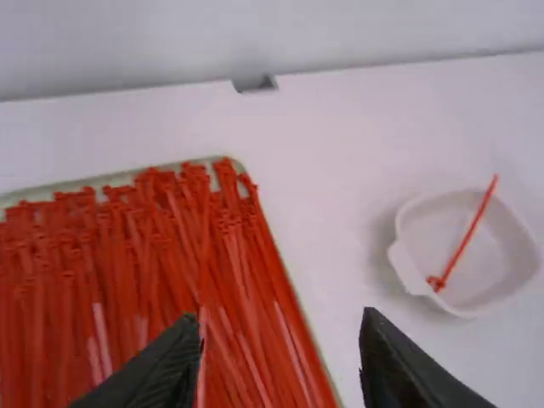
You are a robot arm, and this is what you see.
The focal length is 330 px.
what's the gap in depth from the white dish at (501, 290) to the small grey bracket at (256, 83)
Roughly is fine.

97 millimetres

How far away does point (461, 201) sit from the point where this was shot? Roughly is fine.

442 millimetres

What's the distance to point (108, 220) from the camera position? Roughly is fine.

318 millimetres

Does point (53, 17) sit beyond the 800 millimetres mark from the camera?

No

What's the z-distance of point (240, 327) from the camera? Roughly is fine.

304 millimetres

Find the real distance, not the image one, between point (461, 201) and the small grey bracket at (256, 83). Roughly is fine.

333 millimetres

